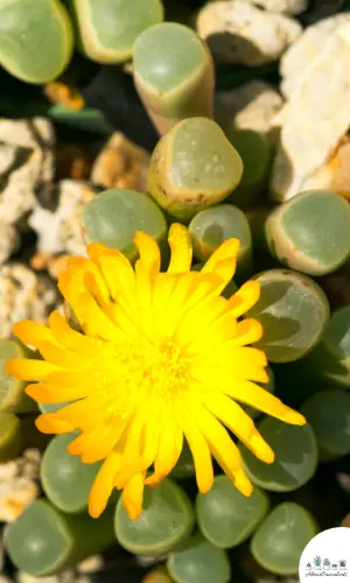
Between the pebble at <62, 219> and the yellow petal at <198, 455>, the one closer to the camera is the yellow petal.
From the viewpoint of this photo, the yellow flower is 13.8 cm away.
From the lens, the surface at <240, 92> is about 17.4 cm away.
